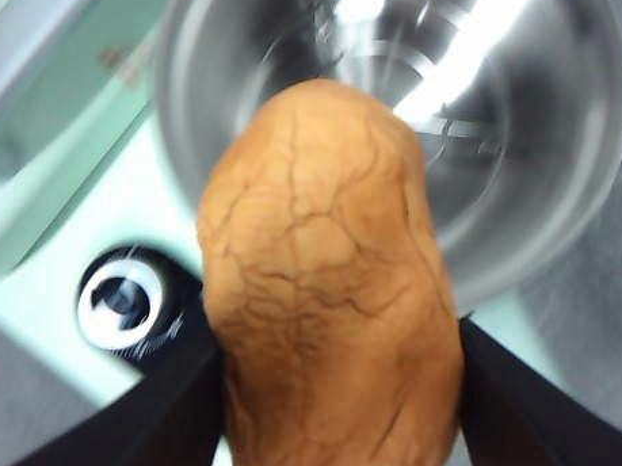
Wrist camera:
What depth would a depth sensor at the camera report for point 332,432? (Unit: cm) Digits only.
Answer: 10.1
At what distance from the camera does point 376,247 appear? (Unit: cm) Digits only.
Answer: 10.4
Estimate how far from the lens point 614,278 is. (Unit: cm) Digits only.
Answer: 32.8
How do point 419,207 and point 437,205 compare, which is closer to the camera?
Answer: point 419,207
